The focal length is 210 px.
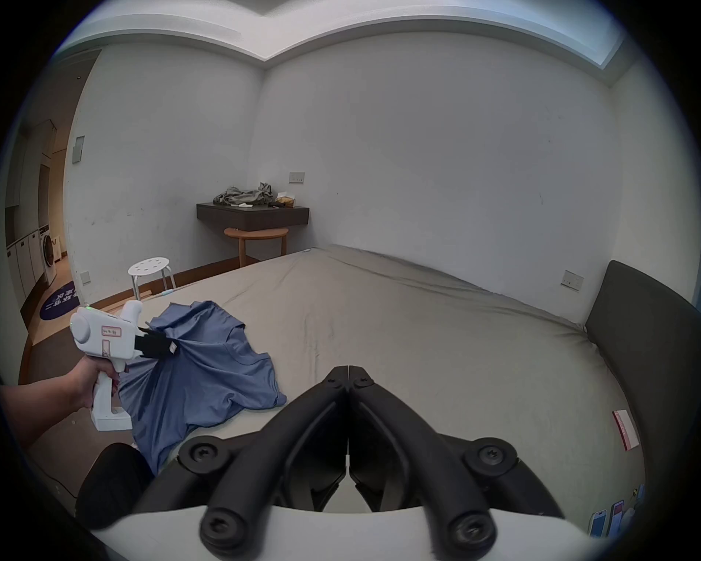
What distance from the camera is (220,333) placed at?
0.49m

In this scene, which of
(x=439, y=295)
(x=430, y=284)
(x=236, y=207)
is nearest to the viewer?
(x=439, y=295)

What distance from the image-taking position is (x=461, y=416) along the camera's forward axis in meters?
0.37

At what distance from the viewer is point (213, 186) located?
1.65 m

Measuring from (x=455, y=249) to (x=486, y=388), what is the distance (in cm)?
93.6

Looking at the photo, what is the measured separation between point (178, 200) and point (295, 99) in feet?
4.65

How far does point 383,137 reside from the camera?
3.929 feet

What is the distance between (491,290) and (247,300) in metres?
1.34

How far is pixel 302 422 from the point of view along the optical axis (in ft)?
0.21

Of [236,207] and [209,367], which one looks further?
[236,207]

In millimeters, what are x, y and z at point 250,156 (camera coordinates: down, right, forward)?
(-1333, -1077, 1825)

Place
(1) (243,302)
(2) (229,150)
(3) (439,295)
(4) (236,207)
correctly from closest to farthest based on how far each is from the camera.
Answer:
(1) (243,302)
(3) (439,295)
(4) (236,207)
(2) (229,150)

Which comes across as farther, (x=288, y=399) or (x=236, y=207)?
(x=236, y=207)

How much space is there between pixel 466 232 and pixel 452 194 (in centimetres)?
24.9

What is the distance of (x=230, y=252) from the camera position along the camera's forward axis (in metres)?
2.09

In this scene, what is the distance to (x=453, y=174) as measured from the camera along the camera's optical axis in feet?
3.50

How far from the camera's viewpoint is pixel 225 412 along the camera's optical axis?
12.27 inches

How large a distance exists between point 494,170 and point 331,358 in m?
1.30

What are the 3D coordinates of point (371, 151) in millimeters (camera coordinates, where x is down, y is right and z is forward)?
(-893, 145, 1271)

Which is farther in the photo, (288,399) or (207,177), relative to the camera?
(207,177)

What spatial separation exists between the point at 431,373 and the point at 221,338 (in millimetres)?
568

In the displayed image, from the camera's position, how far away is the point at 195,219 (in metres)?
1.62

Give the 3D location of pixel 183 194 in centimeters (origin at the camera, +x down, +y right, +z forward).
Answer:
(-79.6, -154.5, 142.8)
